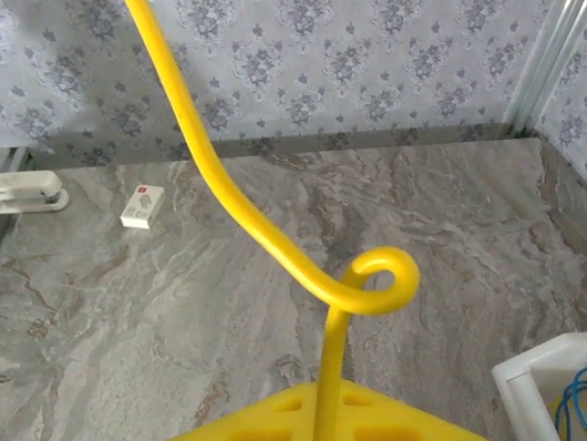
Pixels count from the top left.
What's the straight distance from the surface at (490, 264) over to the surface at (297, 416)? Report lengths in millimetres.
A string stretched from the surface at (490, 264) to the surface at (297, 416) would measure 448mm.

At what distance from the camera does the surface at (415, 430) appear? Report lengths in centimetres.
Looking through the camera, the surface at (415, 430) is about 6.7cm away.

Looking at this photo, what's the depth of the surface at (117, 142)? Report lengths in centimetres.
From where the picture was taken, the surface at (117, 142) is about 61.3cm away.

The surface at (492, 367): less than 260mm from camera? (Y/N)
N

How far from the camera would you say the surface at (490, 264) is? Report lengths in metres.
From the lens, the surface at (490, 264) is about 0.465m away.

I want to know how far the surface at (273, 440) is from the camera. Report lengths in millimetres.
The surface at (273, 440) is at a depth of 70mm.

